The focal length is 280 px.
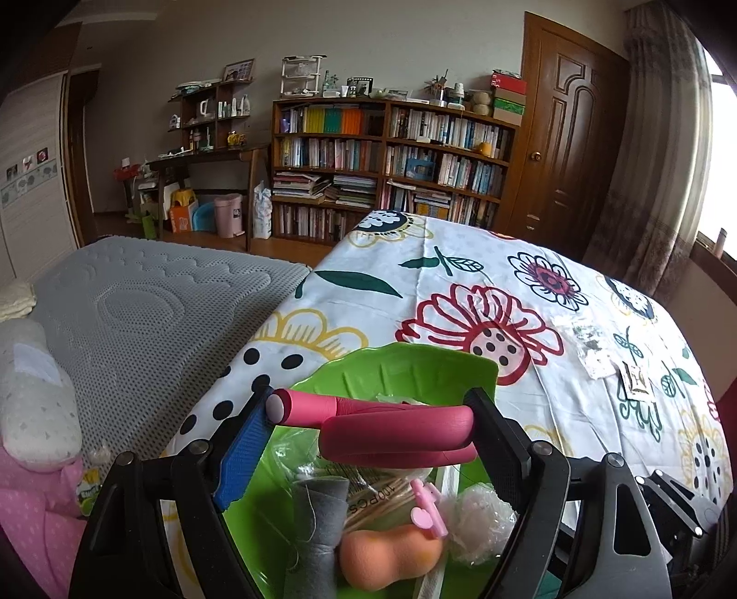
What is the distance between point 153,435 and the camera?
1.401 ft

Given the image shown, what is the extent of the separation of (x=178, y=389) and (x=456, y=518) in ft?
2.115

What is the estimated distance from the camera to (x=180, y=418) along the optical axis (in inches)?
18.87

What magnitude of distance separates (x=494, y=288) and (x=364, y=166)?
1.646m

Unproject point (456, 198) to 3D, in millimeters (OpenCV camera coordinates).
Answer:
(559, -739, 1673)

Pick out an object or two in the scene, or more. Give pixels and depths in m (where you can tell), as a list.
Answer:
- green tray [415,369]: 0.214 m
- peach sponge [387,558]
- bent pink foam roller [396,433]: 0.093 m

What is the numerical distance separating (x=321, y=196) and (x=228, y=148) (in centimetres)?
85.2

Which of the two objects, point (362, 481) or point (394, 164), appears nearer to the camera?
point (362, 481)

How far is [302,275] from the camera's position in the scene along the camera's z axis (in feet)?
3.168

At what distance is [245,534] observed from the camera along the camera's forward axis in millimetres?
106

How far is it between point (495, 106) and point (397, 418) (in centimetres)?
188.4

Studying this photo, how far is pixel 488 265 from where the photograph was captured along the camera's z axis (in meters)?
0.409

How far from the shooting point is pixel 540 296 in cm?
36.0

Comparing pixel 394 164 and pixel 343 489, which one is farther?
pixel 394 164

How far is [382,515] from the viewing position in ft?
0.448

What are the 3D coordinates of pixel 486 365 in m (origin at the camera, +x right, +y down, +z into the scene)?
(0.088, 0.040, 0.198)

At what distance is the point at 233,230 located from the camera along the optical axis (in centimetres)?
202.6

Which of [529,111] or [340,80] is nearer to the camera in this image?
[529,111]
